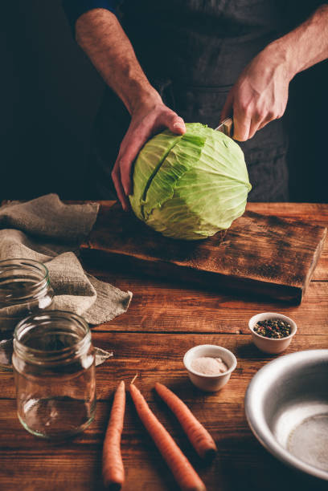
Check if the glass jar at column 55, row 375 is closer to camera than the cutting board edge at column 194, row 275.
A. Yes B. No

A.

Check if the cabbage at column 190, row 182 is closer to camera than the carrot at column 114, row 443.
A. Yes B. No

B.

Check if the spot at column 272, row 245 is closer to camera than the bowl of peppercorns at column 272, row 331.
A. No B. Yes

A.

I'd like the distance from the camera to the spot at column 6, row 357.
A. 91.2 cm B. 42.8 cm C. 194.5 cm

A.

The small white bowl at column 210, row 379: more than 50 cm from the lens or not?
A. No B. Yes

B.

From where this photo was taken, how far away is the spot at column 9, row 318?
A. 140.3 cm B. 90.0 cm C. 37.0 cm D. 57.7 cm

B.

